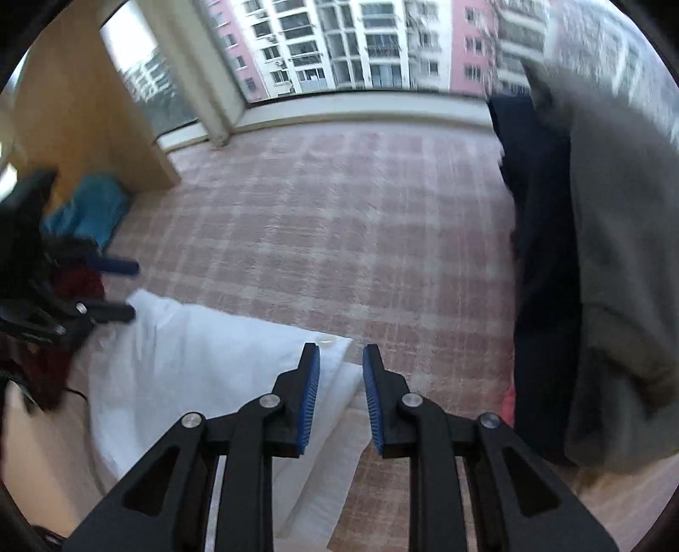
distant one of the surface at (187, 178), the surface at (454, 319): The surface at (187, 178)
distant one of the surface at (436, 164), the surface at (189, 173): The surface at (189, 173)
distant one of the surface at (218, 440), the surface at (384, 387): The surface at (384, 387)
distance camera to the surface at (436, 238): 199 millimeters
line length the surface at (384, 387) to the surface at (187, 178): 367 millimeters
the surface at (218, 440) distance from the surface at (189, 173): 368 millimeters
